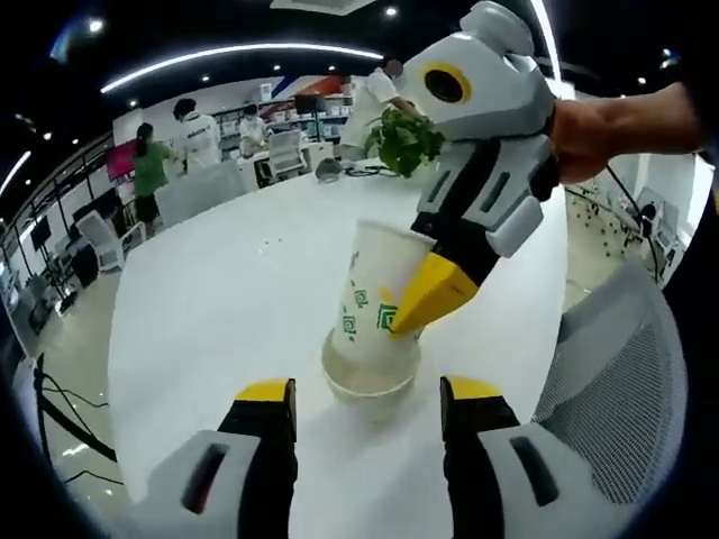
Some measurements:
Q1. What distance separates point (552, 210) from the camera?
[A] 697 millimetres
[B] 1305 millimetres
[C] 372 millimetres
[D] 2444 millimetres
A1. [A]

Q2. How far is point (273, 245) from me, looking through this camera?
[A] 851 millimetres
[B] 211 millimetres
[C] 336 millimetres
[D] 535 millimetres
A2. [D]

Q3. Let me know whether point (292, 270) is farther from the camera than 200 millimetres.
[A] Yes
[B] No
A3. [A]

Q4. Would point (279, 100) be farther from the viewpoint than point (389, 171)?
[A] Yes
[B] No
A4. [A]

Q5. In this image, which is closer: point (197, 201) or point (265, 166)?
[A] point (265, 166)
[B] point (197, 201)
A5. [B]

